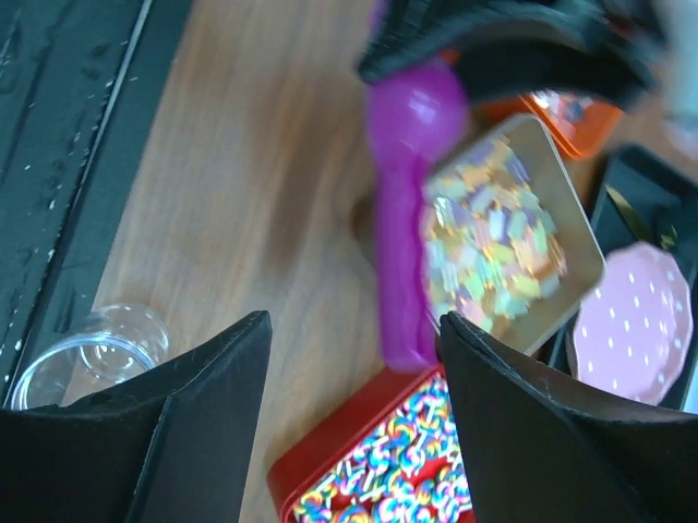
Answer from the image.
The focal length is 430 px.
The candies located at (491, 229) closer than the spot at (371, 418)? No.
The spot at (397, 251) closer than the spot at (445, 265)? Yes.
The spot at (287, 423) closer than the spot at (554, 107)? Yes.
